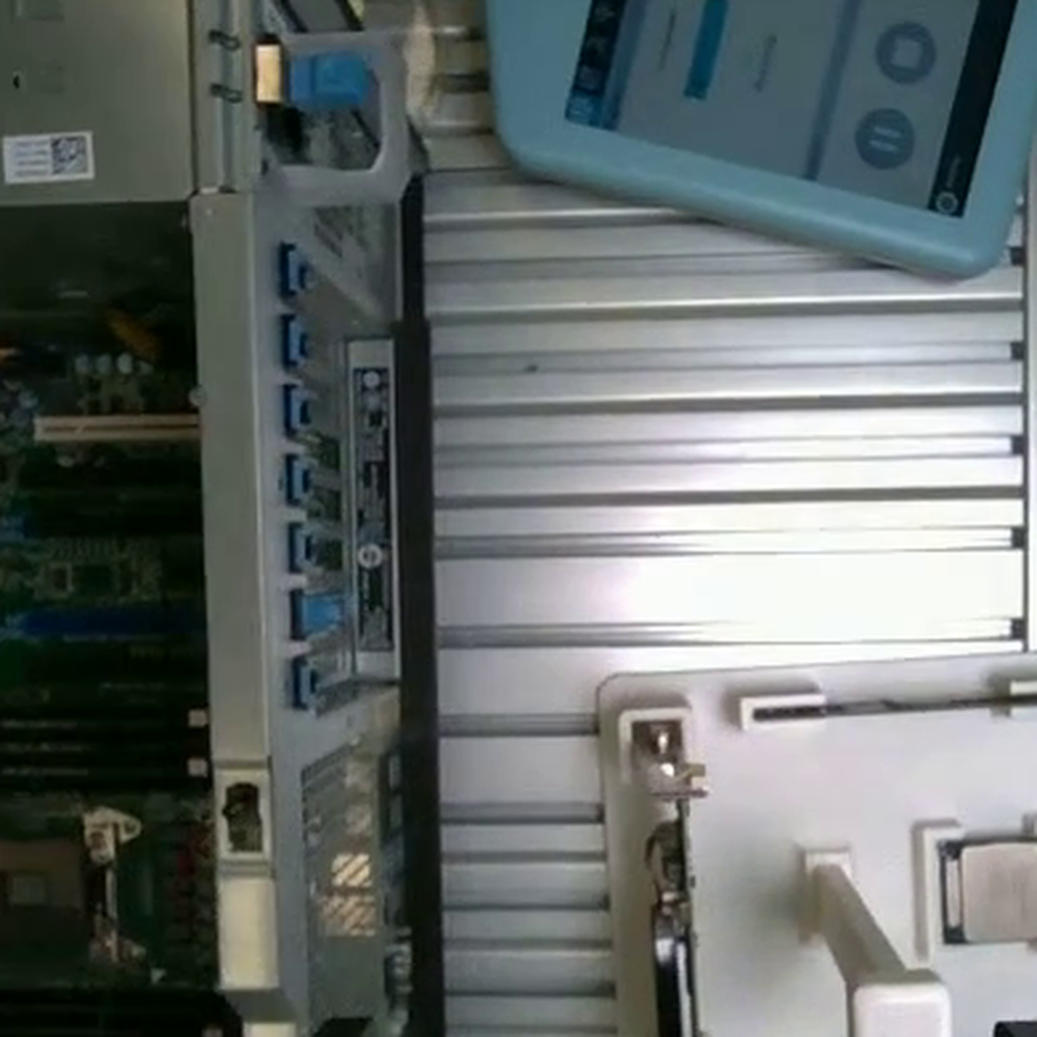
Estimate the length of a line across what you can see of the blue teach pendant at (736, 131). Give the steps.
Actual span ≈ 21.0 cm
Endpoints: (499, 131), (1033, 131)
Span in pixels = 1033 - 499 = 534 px
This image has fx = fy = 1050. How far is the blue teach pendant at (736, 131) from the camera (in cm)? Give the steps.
Depth = focal length × actual span / span in pixels = 1050 × 21.0 / 534 = 41.3 cm
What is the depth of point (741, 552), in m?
0.45
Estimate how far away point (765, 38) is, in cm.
41.1
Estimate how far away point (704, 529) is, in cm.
45.2
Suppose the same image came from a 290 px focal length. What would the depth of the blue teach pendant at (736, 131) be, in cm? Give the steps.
Depth = focal length × actual span / span in pixels = 290 × 21.0 / 534 = 11.4 cm
